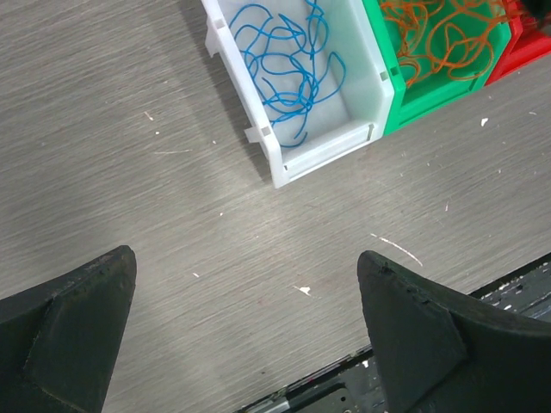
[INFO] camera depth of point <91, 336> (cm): 10.4
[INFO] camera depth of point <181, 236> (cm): 37.5
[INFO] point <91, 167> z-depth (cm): 34.5
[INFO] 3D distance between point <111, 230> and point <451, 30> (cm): 39.1
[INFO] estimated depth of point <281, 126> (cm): 37.8
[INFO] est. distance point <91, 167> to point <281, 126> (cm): 19.1
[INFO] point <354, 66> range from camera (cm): 34.2
